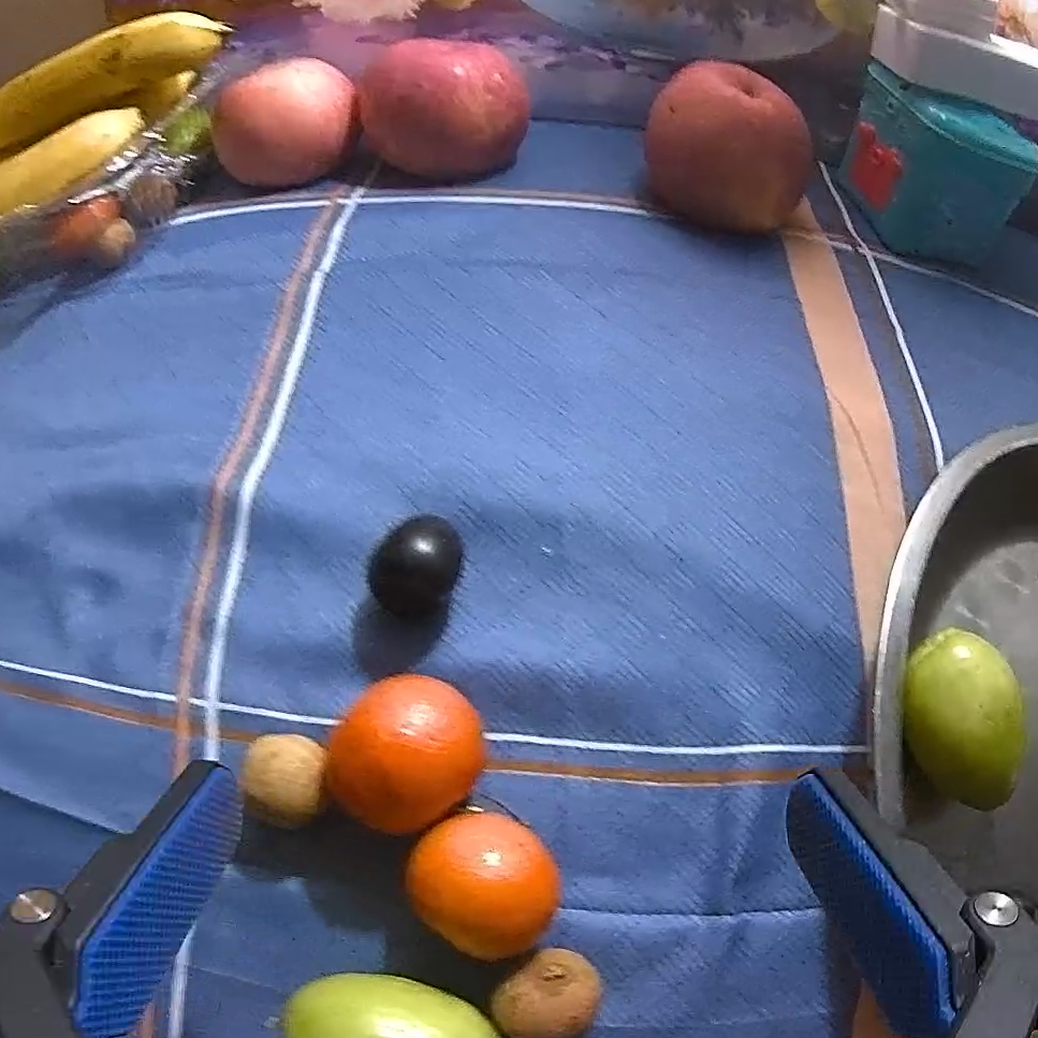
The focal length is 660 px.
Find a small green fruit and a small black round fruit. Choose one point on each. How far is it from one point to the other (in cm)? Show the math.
Small green fruit: at (965, 729), depth ~ 13.5 cm
Small black round fruit: at (410, 574), depth ~ 16.4 cm
Gap across the image ~ 14.6 cm
Depth gap = 16.4 - 13.5 = 2.9 cm
Straight-line distance = sqrt(gap across the image**2 + depth gap**2) = sqrt(14.6**2 + 2.9**2) = 14.9 cm
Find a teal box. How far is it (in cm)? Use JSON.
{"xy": [935, 167], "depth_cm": 20.2}
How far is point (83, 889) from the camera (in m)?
0.067
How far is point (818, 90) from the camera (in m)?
0.245
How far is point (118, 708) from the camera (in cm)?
16.8
